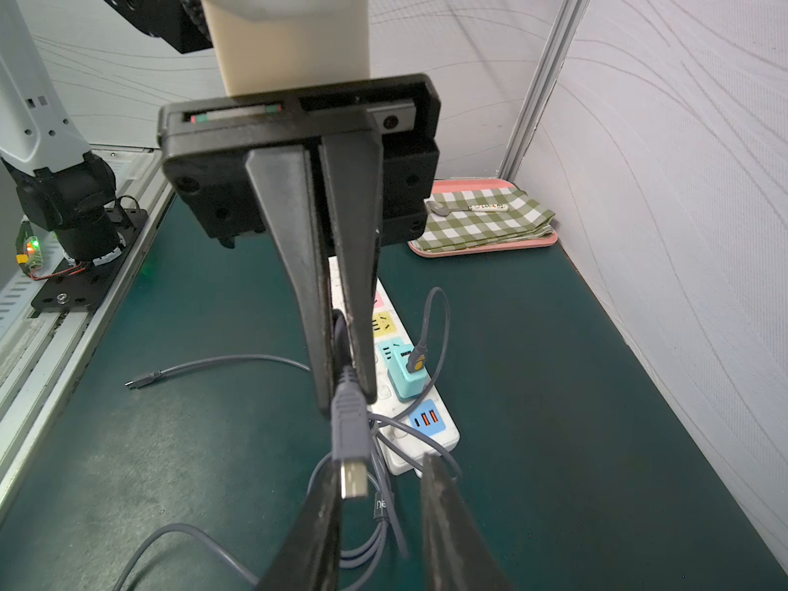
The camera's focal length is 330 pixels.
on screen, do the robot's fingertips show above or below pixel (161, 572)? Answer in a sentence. In the camera image, the robot's fingertips are above pixel (161, 572).
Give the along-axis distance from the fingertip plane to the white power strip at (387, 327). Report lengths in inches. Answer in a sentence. Along the gripper's pointing direction, the white power strip at (387, 327) lies ahead of the fingertips by 12 in.
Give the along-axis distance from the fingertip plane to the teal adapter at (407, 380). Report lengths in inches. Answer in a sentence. Along the gripper's pointing direction, the teal adapter at (407, 380) lies ahead of the fingertips by 8 in.
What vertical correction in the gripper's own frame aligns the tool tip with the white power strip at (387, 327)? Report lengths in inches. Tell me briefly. It's 6 in down in the gripper's frame.
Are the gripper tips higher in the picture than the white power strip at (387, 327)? No.
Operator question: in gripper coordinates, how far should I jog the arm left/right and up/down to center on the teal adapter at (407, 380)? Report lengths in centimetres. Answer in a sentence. The gripper should go 3 cm to the right and 15 cm down.
